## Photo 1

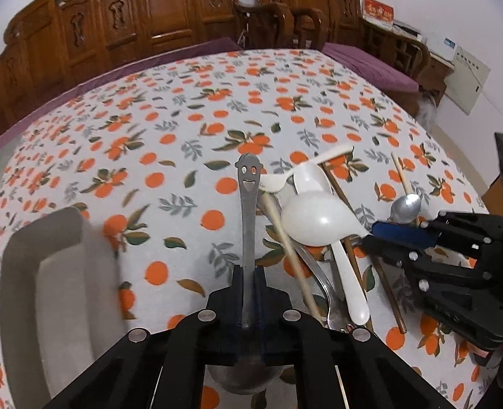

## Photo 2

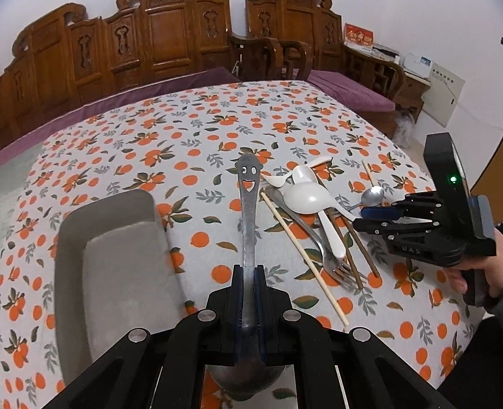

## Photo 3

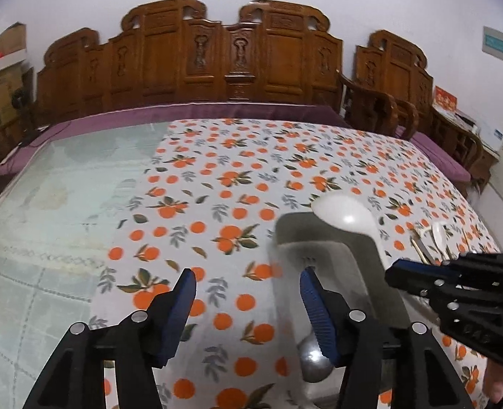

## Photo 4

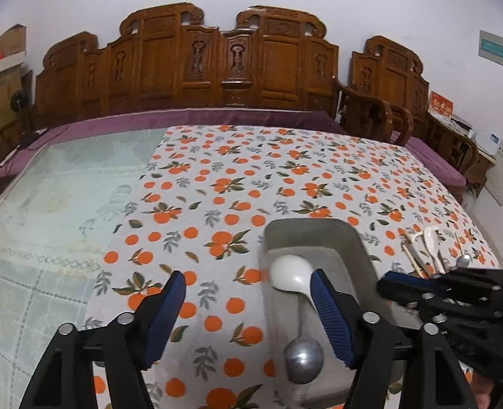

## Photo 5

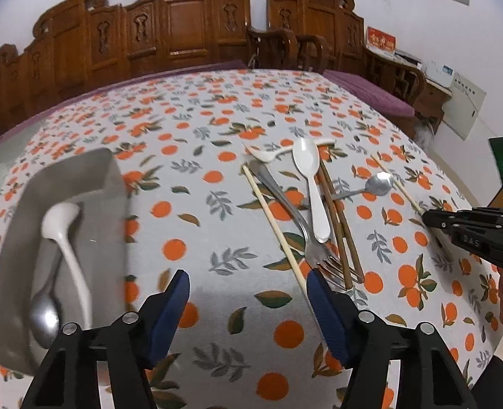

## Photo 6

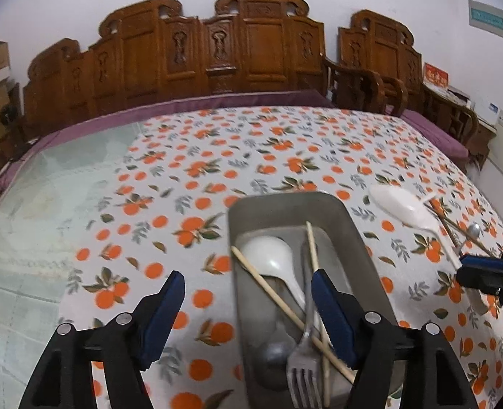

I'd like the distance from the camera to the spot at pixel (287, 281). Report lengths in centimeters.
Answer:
19.9 cm
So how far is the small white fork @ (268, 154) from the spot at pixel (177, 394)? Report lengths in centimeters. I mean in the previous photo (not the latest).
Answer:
26.1 cm
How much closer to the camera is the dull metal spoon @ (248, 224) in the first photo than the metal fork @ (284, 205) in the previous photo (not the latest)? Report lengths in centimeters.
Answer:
7.4 cm
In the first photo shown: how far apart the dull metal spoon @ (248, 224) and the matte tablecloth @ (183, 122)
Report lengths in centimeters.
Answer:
20.9 cm
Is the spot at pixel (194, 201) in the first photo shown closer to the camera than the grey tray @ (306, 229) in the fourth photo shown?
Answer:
yes
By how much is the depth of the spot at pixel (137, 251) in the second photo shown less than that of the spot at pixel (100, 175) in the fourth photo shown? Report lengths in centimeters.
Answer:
18.5 cm
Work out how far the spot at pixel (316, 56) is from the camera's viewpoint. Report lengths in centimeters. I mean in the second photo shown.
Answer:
121.1 cm
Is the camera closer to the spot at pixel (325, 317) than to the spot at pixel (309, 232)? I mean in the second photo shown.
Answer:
yes
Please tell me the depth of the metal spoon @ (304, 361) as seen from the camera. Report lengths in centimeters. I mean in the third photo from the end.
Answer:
17.4 cm
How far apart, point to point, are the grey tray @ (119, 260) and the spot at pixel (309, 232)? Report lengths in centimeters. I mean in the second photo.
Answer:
22.3 cm
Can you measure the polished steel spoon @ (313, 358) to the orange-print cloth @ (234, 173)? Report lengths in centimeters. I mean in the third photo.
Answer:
32.3 cm
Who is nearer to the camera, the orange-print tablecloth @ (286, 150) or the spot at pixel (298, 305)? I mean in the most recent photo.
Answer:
the spot at pixel (298, 305)
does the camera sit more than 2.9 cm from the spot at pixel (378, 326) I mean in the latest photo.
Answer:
yes
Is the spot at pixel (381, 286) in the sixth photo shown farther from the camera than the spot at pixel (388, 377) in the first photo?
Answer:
yes
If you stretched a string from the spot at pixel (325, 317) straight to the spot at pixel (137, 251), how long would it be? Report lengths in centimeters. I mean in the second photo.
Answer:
21.4 cm
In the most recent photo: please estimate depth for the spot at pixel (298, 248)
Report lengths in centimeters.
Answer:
24.3 cm
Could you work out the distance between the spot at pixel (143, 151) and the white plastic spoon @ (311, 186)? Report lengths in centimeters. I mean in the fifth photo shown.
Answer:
22.0 cm
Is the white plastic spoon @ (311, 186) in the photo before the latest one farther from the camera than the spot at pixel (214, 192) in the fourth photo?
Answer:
no
